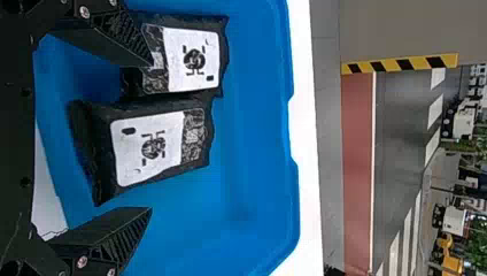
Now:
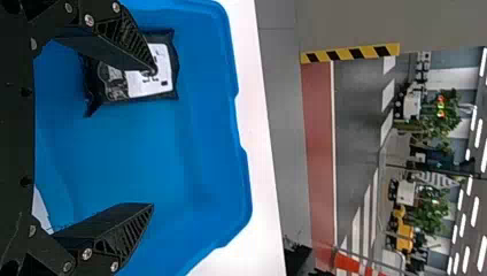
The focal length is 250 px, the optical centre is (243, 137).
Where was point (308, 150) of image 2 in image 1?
[345, 165]
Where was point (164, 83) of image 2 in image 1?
[210, 78]
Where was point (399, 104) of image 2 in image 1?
[447, 121]
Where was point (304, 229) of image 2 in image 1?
[337, 251]
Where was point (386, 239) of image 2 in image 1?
[429, 271]
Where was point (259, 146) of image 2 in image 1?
[307, 160]
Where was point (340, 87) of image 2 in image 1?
[382, 101]
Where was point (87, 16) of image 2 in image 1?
moved
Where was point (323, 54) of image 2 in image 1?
[366, 65]
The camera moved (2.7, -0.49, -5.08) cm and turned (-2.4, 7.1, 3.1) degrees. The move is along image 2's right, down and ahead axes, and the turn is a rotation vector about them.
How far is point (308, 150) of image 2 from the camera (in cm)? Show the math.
Match in image 1: (345, 165)
Lens distortion: small
Without the rotation = (345, 165) rotated by (2.4, -7.1, -3.1) degrees = (311, 149)
Shift in x = 311 - 308 = 3 px, too small to triangulate
Depth ≈ 274.4 cm
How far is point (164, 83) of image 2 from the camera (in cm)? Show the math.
Match in image 1: (210, 78)
Lens distortion: small
Without the rotation = (210, 78) rotated by (2.4, -7.1, -3.1) degrees = (174, 68)
Shift in y = 68 - 83 = -15 px
Pixels from centre = 68 - 137 = -69 px
Depth = (focal length * move down - pixels from centre * move ahead) / shift = (250 * (-0.49) - (-69) * (-5.08)) / (-15) = (-122.5 - 350.52) / (-15) = -473.02 / (-15) = 31.5 cm
